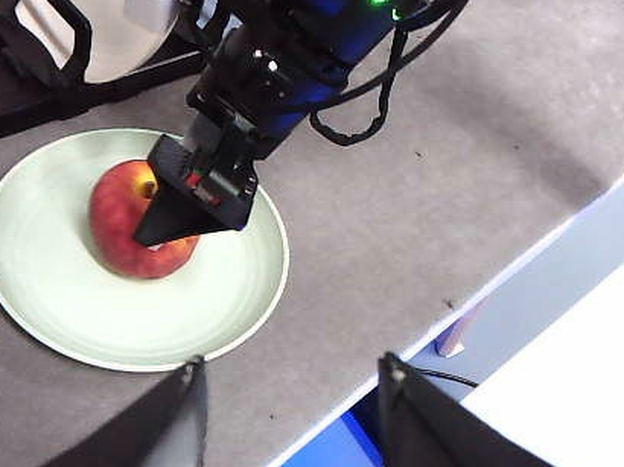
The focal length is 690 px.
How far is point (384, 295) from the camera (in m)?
0.516
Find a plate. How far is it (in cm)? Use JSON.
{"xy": [104, 320], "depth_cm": 43.7}
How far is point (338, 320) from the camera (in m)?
0.492
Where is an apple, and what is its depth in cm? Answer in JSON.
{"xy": [124, 190], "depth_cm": 42.7}
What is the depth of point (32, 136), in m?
0.522
